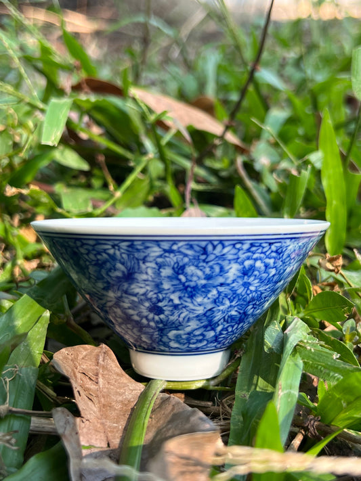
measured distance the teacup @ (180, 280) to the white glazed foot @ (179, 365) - 35 millimeters.
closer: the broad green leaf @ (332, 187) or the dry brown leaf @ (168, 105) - The broad green leaf.
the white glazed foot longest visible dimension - 28 millimeters.
